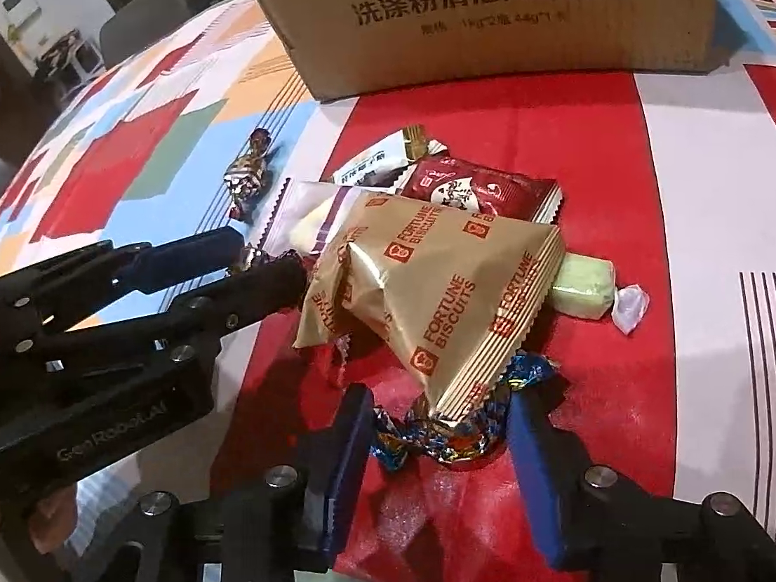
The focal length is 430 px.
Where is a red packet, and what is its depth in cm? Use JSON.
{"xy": [474, 190], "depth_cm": 15.2}
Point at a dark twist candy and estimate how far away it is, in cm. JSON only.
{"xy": [246, 177], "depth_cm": 20.8}
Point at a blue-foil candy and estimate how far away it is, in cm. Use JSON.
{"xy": [453, 426], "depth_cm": 10.9}
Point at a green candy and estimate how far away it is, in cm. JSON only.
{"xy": [584, 286], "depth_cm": 13.0}
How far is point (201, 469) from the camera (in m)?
0.14
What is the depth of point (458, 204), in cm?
15.4
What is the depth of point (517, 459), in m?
0.10
